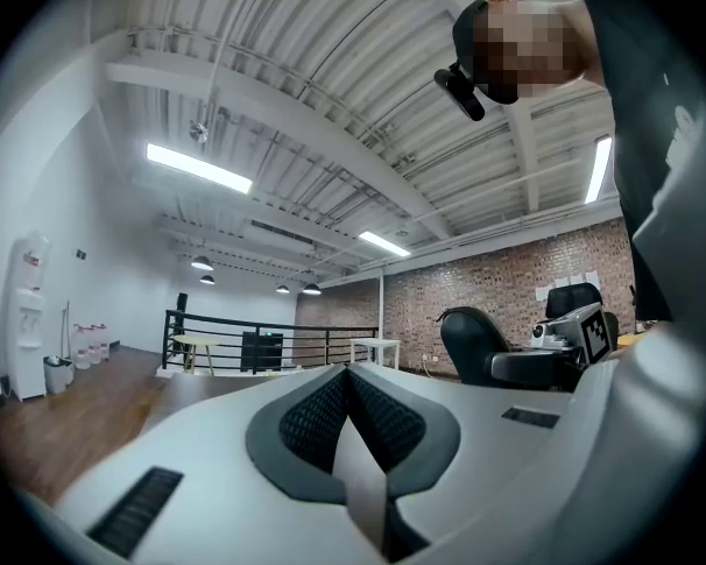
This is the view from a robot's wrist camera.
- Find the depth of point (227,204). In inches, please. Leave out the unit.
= 90
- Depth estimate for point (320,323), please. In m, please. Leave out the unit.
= 6.51
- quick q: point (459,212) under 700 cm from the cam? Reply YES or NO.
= YES
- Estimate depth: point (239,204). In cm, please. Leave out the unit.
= 240
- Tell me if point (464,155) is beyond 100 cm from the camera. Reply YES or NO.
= YES
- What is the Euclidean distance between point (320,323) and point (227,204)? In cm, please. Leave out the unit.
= 512
